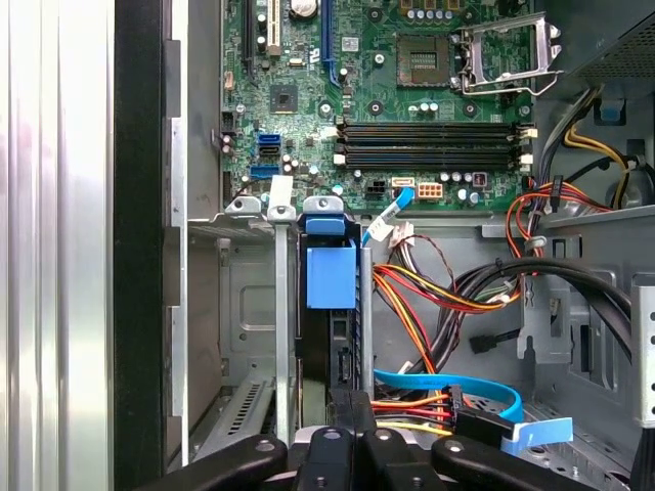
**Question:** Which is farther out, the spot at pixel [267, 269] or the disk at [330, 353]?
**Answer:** The spot at pixel [267, 269] is further away.

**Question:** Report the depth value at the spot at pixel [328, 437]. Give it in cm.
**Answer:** Close to 11.5 centimeters.

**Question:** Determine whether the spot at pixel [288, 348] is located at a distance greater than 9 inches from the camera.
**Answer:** nope

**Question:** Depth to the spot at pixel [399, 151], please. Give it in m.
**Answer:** Depth: 0.312 meters.

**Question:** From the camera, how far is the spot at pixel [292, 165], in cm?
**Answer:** Maybe 30.5 centimeters.

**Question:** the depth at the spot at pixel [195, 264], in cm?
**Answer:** Approximately 25.9 centimeters.

